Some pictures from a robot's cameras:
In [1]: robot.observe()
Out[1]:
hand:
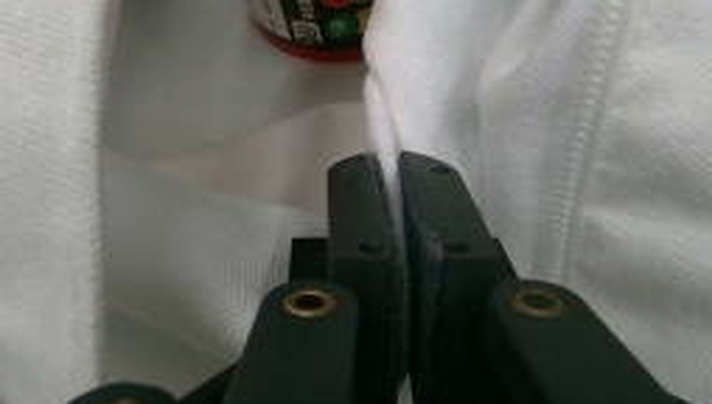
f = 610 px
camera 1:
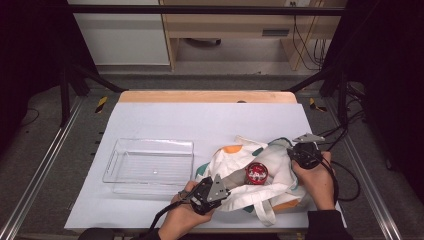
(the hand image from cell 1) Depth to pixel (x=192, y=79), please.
0.187 m
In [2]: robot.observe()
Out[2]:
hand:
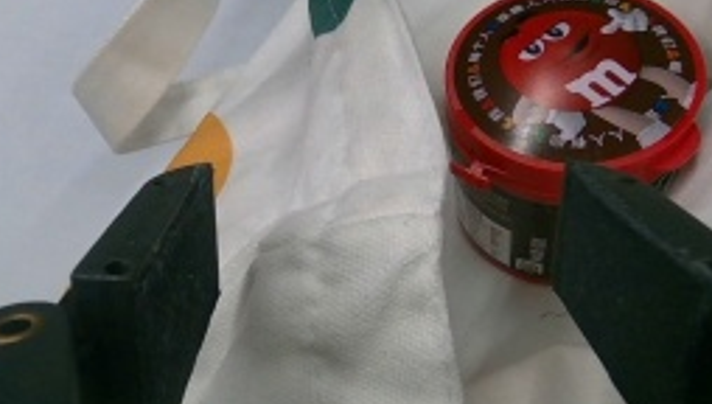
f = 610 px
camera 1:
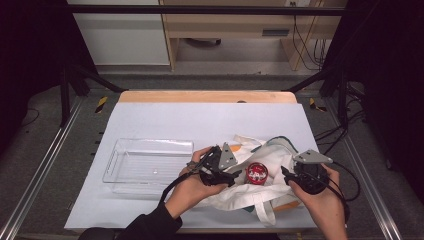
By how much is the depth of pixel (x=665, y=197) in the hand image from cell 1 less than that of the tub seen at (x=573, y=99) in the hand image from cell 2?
0.065 m
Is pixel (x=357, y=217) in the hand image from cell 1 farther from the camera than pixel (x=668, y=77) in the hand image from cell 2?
No
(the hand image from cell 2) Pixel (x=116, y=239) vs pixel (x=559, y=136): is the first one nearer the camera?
Yes
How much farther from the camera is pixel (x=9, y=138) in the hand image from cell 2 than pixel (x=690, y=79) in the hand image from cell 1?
0.209 m
